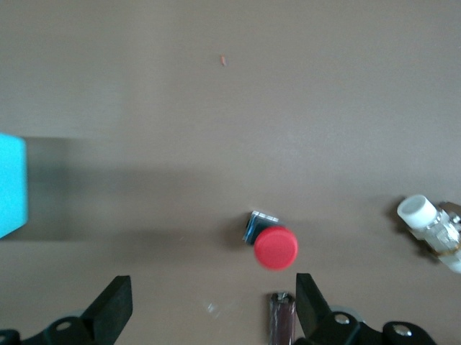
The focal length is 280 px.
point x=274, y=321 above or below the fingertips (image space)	Below.
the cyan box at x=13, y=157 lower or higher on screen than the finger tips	Higher.
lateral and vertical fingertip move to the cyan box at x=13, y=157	Left by 20.0 cm / up by 7.0 cm.
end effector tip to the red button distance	8.7 cm.
